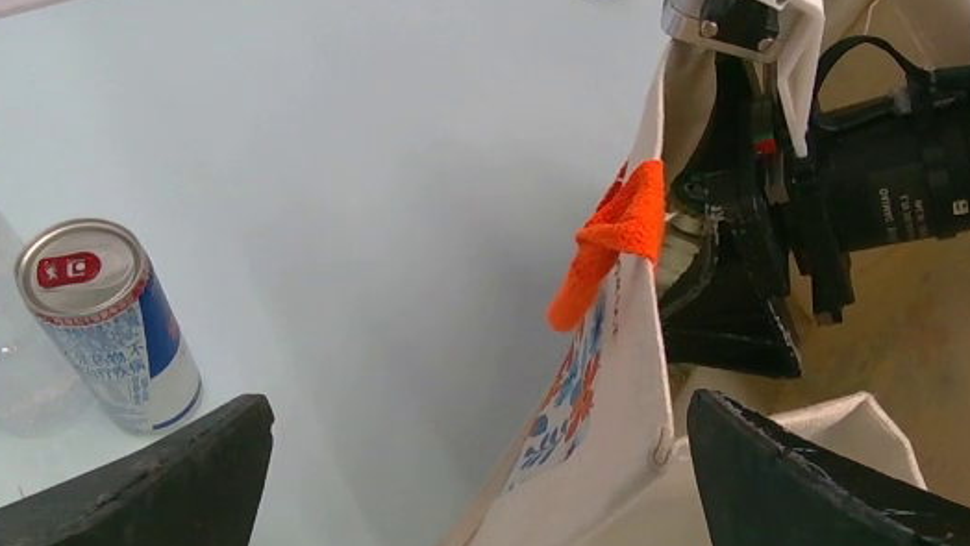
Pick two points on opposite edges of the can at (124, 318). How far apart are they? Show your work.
Physical size ≈ 5.2 cm
Opposite edges: (66, 359), (162, 292)
Size in the image = sqrt((162 - 66)^2 + (359 - 292)^2) = 117 px
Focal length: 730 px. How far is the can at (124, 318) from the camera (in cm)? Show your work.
Depth = focal length * physical size / size in the image = 730 * 5.2 / 117 = 32.4 cm
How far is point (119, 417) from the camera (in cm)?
38.6
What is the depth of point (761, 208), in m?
0.254
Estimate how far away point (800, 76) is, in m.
0.243
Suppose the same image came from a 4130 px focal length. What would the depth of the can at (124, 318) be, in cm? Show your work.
Depth = focal length * physical size / size in the image = 4130 * 5.2 / 117 = 183.6 cm
